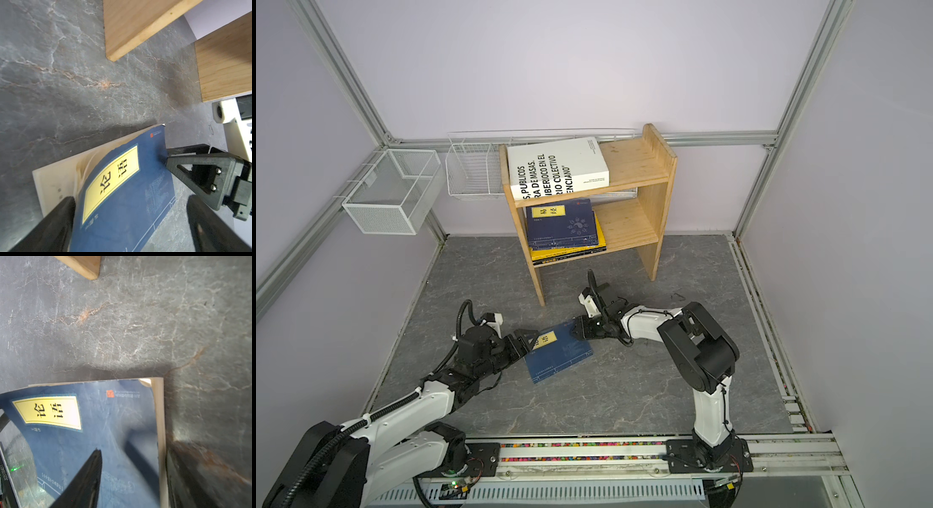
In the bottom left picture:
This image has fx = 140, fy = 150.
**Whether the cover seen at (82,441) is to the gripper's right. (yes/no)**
No.

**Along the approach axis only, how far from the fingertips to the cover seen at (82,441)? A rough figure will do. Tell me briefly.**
Estimated 3 cm.

